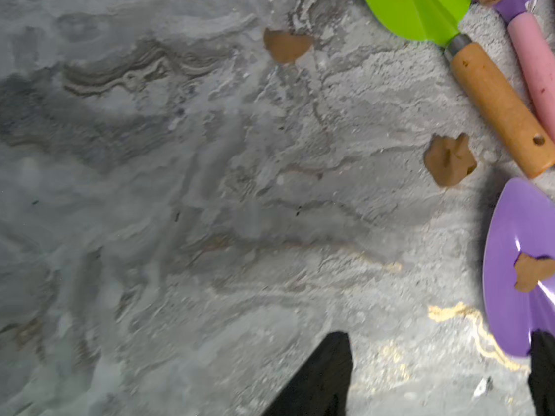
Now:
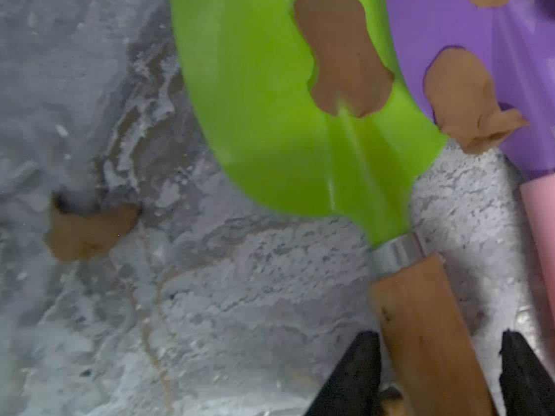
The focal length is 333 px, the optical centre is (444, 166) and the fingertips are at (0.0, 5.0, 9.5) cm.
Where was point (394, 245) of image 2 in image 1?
[461, 36]
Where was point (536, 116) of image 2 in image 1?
out of view
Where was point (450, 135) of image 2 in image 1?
out of view
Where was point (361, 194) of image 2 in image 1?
[437, 23]
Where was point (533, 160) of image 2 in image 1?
[513, 10]
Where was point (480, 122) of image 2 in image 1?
out of view
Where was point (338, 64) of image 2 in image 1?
out of view
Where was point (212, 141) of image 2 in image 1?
out of view
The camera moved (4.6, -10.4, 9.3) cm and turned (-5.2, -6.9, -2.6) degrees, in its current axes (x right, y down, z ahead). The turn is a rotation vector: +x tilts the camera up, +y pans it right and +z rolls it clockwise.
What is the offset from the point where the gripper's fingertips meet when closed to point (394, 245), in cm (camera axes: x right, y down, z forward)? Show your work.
Same point in image 1: (461, 36)
Lens distortion: small, but non-square pixels can throw off triangulation
Depth by eye ≈ 9.2 cm
Right of the camera = (x - centre x) · depth / focal length = (394 - 444) · 9.2 / 333 = -1.4 cm
Down from the camera = (y - centre y) · depth / focal length = (245 - 166) · 9.2 / 333 = 2.2 cm
Offset = (right, down, depth) - fingertips = (-1.4, 2.2, 9.2) - (0.0, 5.0, 9.5) = (-1.4, -2.8, -0.3) cm
Would the fingertips close on that exact spot? no
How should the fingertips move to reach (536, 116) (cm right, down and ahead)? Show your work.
Same point in image 1: out of view, so can't triangulate
Depth by eye ≈ 10.0 cm
Right of the camera = (x - centre x) · depth / focal length = (536 - 444) · 10.0 / 333 = 2.8 cm
Down from the camera = (y - centre y) · depth / focal length = (116 - 166) · 10.0 / 333 = -1.5 cm
Offset = (right, down, depth) - fingertips = (2.8, -1.5, 10.0) - (0.0, 5.0, 9.5) = (2.8, -6.5, 0.5) cm
Would the fingertips close on that exact spot? no
